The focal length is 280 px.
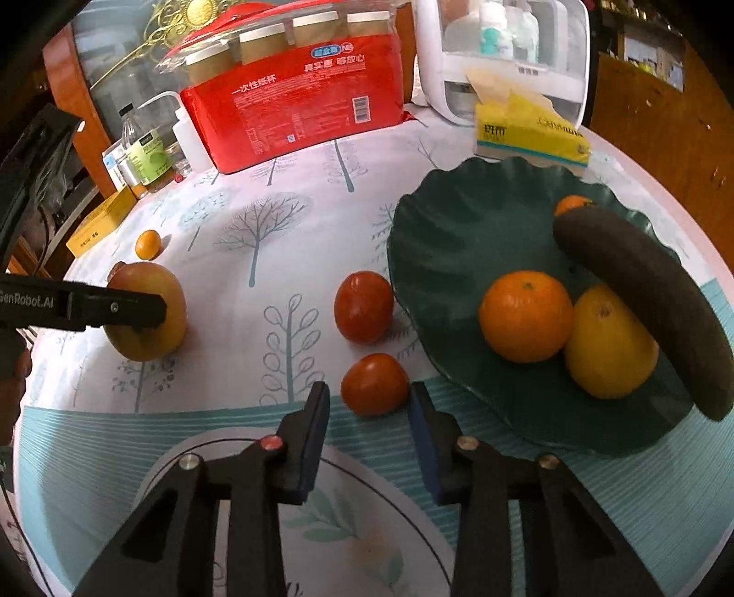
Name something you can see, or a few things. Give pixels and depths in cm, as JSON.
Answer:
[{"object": "tomato", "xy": [374, 384], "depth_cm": 11.5}]

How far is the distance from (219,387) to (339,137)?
1.141 ft

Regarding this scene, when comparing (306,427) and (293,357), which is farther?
(293,357)

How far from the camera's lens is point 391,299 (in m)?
0.137

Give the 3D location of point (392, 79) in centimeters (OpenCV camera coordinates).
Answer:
(3.3, -31.5, 27.5)

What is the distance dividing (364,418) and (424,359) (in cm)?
4.3

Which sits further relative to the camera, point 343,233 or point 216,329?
point 343,233

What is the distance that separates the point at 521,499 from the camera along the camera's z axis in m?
0.062

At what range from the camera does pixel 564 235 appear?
0.389ft

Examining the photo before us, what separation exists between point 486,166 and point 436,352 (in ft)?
0.595

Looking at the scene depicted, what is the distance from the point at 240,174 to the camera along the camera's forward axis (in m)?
0.319

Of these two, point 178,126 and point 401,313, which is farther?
point 178,126

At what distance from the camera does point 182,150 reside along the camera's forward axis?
0.343m

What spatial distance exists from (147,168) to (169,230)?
24.4cm

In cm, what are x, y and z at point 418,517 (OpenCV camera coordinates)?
(2.2, 8.8, 9.8)

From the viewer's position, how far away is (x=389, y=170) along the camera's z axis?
0.258m

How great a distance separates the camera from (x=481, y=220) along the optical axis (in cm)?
18.8

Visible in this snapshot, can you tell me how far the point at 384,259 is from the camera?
18.5cm
